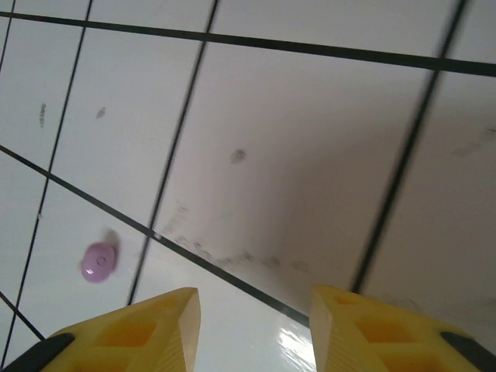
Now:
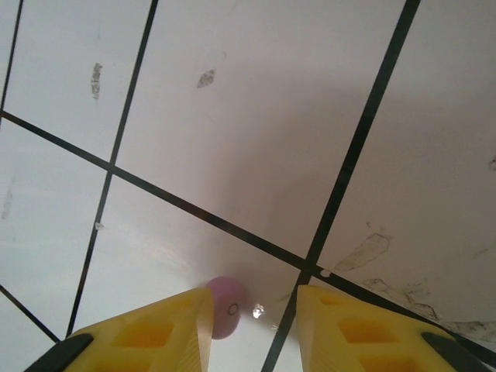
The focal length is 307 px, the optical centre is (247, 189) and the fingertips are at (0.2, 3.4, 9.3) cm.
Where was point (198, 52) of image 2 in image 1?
[97, 95]
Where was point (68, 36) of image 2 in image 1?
[27, 84]
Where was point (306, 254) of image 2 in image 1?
[148, 224]
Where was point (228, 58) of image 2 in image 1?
[112, 100]
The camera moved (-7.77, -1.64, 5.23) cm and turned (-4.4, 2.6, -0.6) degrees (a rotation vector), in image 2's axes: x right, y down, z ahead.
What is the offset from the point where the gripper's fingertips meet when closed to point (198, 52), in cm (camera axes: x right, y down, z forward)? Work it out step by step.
In image 1: (97, 95)
Lens distortion: small
Corrected for the turn = (97, 95) rotated by (4.4, -2.6, 0.6) degrees = (76, 64)
Shift in x = 76 - 198 = -122 px
Pixels from centre = 76 - 247 = -171 px
Depth = (focal length × move right - pixels from centre × move ahead) / shift = (307 × (-7.77) - (-171) × 5.23) / (-122) = (-2385.39 - (-894.33)) / (-122) = -1491.06 / (-122) = 12.2 cm
Right of the camera = (x - centre x) × depth / focal length = (198 - 247) × 12.2 / 307 = -1.9 cm
Down from the camera = (y - centre y) × depth / focal length = (52 - 189) × 12.2 / 307 = -5.4 cm
Offset = (right, down, depth) - fingertips = (-1.9, -5.4, 12.2) - (0.2, 3.4, 9.3) = (-2.1, -8.8, 2.9) cm
Between the fingers? no
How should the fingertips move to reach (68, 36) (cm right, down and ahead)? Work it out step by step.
In image 1: (27, 84)
Lens distortion: small
Corrected for the turn = (27, 84) rotated by (4.4, -2.6, 0.6) degrees = (-1, 50)
Shift in x = -1 - 68 = -69 px
Pixels from centre = -1 - 247 = -248 px
Depth = (focal length × move right - pixels from centre × move ahead) / shift = (307 × (-7.77) - (-248) × 5.23) / (-69) = (-2385.39 - (-1297.04)) / (-69) = -1088.35 / (-69) = 15.8 cm
Right of the camera ≈ -9.3 cm
Down from the camera ≈ -8.0 cm
Offset = (right, down, depth) - fingertips = (-9.3, -8.0, 15.8) - (0.2, 3.4, 9.3) = (-9.5, -11.4, 6.5) cm
Between the fingers? no
